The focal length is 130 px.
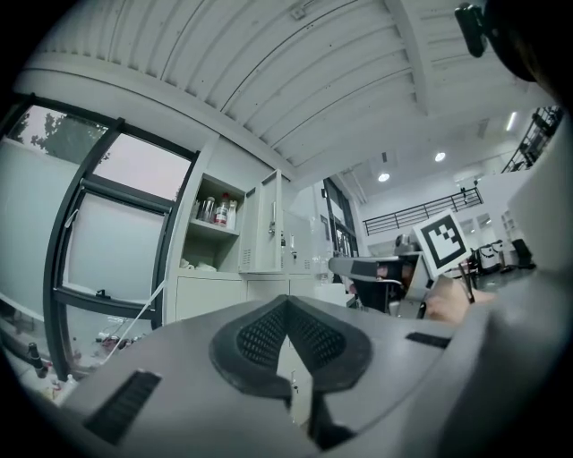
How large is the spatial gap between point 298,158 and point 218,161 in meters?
1.108

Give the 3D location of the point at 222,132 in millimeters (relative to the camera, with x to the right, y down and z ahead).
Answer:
(-650, -1000, 1150)

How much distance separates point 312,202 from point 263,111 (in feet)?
5.164

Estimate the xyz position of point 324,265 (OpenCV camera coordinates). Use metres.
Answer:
(0.378, 0.348, 1.260)

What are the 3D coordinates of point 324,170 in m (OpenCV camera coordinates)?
(0.501, -0.760, 1.622)

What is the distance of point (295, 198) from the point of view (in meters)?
1.948

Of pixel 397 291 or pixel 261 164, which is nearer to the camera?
pixel 397 291

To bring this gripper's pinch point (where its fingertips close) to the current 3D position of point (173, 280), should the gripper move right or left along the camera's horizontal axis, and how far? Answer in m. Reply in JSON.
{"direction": "left", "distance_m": 0.394}

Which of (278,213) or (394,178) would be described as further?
(394,178)

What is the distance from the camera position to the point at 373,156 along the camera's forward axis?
1.315 metres

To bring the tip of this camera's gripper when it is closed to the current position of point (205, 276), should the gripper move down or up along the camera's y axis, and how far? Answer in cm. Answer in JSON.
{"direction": "down", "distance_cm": 12.9}

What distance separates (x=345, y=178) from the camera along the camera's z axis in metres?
5.060

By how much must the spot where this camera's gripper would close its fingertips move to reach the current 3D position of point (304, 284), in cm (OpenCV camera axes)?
(12.7, 33.5, 78.9)

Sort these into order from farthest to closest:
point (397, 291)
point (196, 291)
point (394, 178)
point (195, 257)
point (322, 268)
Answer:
point (394, 178), point (322, 268), point (195, 257), point (196, 291), point (397, 291)

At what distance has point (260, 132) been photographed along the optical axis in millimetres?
1387

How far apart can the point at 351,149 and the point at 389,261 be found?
5.545 ft

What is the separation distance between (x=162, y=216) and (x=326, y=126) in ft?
6.140

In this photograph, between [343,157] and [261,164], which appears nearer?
[343,157]

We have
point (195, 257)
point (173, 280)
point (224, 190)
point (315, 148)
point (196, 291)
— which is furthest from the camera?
point (315, 148)

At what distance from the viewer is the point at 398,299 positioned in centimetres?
14.1

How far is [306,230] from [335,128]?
4.148 feet

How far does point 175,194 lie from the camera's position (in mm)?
1030

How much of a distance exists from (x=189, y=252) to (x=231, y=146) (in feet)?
3.891

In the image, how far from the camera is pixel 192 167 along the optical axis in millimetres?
1135

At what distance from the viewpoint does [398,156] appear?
381.7 centimetres

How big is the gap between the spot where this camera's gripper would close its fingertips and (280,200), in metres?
0.428

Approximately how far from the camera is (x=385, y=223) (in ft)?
18.036
